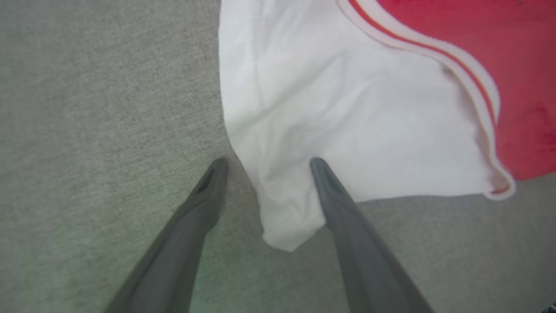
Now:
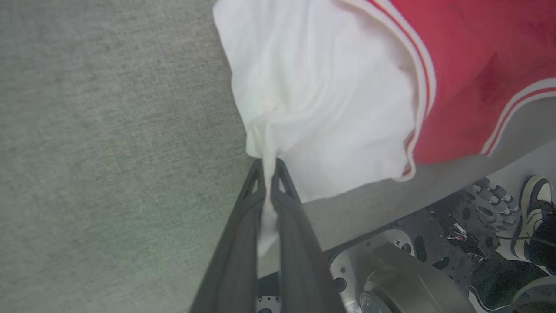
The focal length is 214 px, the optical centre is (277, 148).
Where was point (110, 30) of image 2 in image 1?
[95, 244]
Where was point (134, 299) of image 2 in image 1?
out of view
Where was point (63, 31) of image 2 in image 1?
[56, 249]
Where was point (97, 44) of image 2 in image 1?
[84, 257]
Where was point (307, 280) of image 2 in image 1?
on the gripper
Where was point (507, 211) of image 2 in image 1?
out of view
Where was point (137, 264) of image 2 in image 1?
out of view
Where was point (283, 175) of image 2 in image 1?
on the gripper
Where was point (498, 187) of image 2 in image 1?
out of view
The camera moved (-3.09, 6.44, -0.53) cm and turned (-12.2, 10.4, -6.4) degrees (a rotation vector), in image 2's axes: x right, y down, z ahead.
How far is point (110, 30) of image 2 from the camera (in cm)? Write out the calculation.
Same point in image 1: (95, 244)
Lens distortion: too large to triangulate
Depth ≈ 8.7 cm
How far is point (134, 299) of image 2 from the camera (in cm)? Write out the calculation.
Same point in image 1: out of view, so can't triangulate
Depth ≈ 10.9 cm
